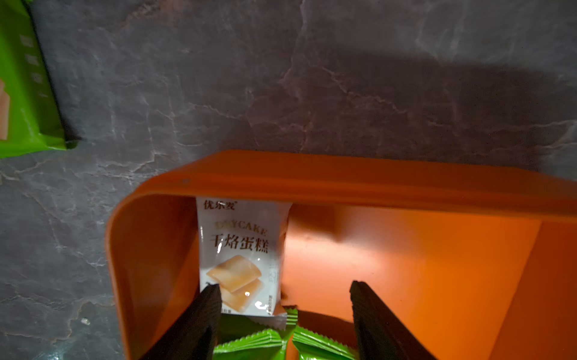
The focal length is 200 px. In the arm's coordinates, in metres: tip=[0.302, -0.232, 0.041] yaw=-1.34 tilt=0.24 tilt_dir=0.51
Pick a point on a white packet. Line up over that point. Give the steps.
White packet: pixel (241, 226)
Where the gripper would land: (289, 256)
Error right in the image ≈ -0.023 m
Error up in the image ≈ 0.026 m
Image right, in the arm's axes = (cos(yaw), sin(yaw)) = (cos(-1.34), sin(-1.34)) = (0.229, -0.973)
Image up, in the arm's axes = (-sin(yaw), cos(yaw)) = (0.973, 0.229)
Move = error right · image right + error up · image up = -0.023 · (0.229, -0.973) + 0.026 · (0.973, 0.229) = (0.020, 0.028) m
New position = tip + move = (0.302, -0.232) + (0.020, 0.028) = (0.322, -0.204) m
Length of the move = √(0.020² + 0.028²) = 0.034 m
Lined up to begin with (within 0.02 m)? 0.034 ≥ 0.02, so no
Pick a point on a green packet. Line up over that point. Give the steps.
Green packet: pixel (315, 346)
Where the gripper would land: (289, 256)
Error right in the image ≈ 0.016 m
Error up in the image ≈ -0.050 m
Image right, in the arm's axes = (cos(yaw), sin(yaw)) = (cos(-1.34), sin(-1.34)) = (0.229, -0.973)
Image up, in the arm's axes = (-sin(yaw), cos(yaw)) = (0.973, 0.229)
Move = error right · image right + error up · image up = 0.016 · (0.229, -0.973) + (-0.050) · (0.973, 0.229) = (-0.045, -0.027) m
New position = tip + move = (0.302, -0.232) + (-0.045, -0.027) = (0.257, -0.259) m
Length of the move = √((-0.045)² + (-0.027)²) = 0.052 m
Lined up to begin with (within 0.02 m)? 0.052 ≥ 0.02, so no
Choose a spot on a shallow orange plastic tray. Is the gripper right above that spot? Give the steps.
Shallow orange plastic tray: pixel (457, 239)
Where the gripper would land: (289, 256)
Error right in the image ≈ 0.094 m
Error up in the image ≈ 0.014 m
Image right, in the arm's axes = (cos(yaw), sin(yaw)) = (cos(-1.34), sin(-1.34)) = (0.229, -0.973)
Image up, in the arm's axes = (-sin(yaw), cos(yaw)) = (0.973, 0.229)
Move = error right · image right + error up · image up = 0.094 · (0.229, -0.973) + 0.014 · (0.973, 0.229) = (0.035, -0.088) m
New position = tip + move = (0.302, -0.232) + (0.035, -0.088) = (0.337, -0.320) m
Length of the move = √(0.035² + (-0.088)²) = 0.095 m
Lined up (within 0.02 m)? 0.095 ≥ 0.02, so no
